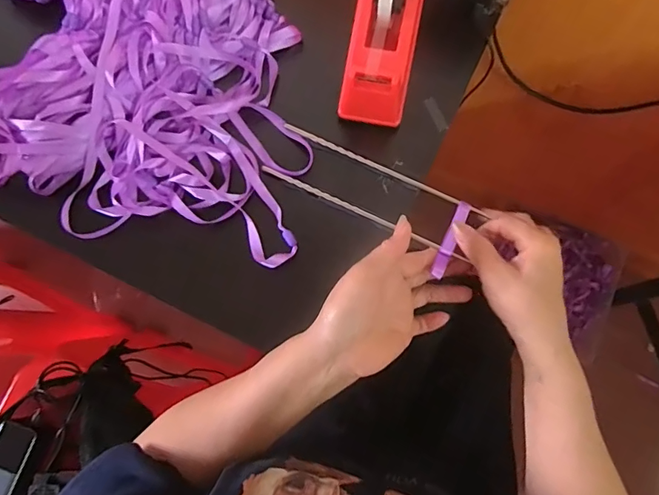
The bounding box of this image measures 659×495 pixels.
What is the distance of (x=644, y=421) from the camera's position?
101.4cm

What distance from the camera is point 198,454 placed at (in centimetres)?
37.4

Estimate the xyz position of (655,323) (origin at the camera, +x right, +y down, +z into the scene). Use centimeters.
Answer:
(70.7, 16.4, 100.2)

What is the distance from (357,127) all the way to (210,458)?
0.328m

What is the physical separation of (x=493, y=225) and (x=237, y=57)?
0.979 feet

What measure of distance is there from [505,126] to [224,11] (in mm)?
563

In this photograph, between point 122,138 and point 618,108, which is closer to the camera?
point 122,138

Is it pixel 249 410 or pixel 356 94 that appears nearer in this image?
pixel 249 410

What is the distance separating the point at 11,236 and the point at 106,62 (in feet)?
3.601

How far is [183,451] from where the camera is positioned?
1.257ft

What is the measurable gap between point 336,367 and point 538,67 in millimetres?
556

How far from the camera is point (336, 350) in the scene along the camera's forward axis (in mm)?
357

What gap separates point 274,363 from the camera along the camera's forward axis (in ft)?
1.250

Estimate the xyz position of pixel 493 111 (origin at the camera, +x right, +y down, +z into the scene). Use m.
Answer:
(0.285, -0.235, 0.803)

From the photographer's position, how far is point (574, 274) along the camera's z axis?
40.54 inches

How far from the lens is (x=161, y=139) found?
437 millimetres

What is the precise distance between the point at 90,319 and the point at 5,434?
428 millimetres

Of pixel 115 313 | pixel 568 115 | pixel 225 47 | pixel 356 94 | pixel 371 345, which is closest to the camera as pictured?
pixel 371 345

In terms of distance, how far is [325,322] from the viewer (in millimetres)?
360

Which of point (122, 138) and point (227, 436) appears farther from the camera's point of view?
point (122, 138)

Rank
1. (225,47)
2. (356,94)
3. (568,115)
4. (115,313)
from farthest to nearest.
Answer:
(115,313) → (568,115) → (225,47) → (356,94)

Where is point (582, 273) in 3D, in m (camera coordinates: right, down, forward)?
(0.566, 0.059, 1.034)

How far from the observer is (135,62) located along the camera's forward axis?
17.62 inches
